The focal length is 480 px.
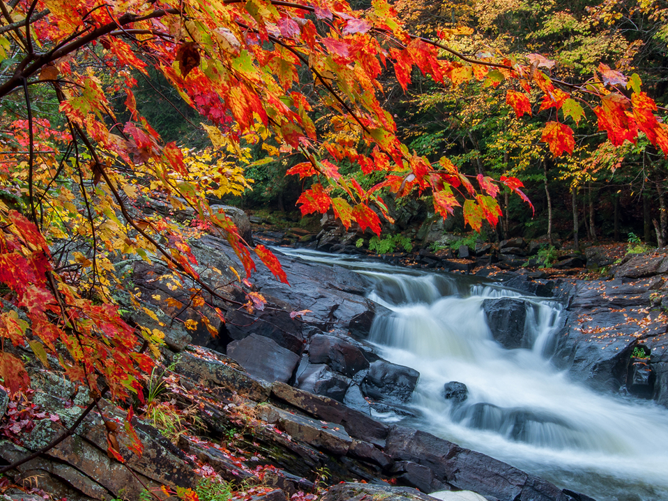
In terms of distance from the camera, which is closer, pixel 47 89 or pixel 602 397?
pixel 47 89

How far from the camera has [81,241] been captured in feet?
17.2

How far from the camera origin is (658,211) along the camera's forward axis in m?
17.9

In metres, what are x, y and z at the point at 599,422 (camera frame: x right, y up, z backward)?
(4.98, -3.24, -9.20)

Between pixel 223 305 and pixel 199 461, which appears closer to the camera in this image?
pixel 199 461

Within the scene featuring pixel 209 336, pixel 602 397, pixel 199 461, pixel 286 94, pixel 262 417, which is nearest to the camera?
pixel 286 94

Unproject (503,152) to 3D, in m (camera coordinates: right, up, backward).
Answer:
(6.53, 3.78, -18.81)

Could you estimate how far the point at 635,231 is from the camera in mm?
19470

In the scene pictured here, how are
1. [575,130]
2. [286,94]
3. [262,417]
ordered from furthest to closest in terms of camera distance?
[575,130] → [262,417] → [286,94]

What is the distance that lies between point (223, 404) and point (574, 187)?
15.8 meters

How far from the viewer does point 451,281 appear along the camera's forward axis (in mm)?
15864

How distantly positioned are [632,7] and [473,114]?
6621mm

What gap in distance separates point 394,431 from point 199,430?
10.4ft

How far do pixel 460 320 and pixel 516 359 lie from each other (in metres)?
1.87

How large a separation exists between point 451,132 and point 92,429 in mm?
19768

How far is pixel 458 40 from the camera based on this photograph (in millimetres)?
13800

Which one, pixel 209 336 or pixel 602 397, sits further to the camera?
pixel 602 397

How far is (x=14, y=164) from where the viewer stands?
4430 millimetres

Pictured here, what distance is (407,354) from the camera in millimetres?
11562

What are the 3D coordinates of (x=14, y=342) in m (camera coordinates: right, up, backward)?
(-1.03, -0.30, -1.50)

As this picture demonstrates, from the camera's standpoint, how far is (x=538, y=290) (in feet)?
49.7

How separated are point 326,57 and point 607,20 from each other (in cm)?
1570

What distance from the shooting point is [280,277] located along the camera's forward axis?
1521 millimetres
